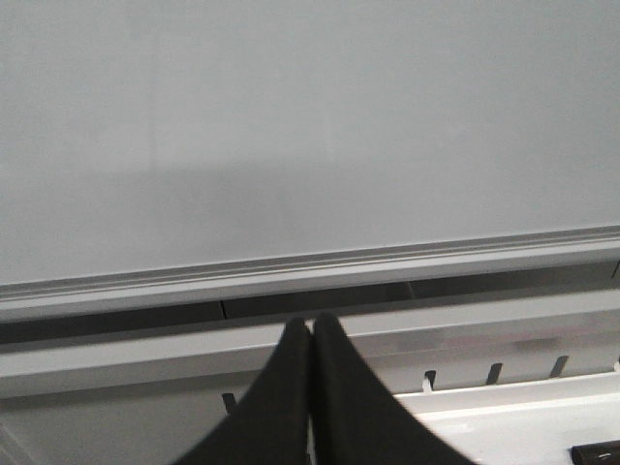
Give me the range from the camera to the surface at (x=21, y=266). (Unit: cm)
approximately 20.9 centimeters
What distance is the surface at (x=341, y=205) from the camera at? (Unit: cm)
approximately 20.8 centimeters
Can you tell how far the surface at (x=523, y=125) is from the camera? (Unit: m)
approximately 0.190 meters
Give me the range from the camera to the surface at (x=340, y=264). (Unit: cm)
approximately 22.7 centimeters
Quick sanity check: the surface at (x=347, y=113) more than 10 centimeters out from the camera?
yes
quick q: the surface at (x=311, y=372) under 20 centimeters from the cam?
yes
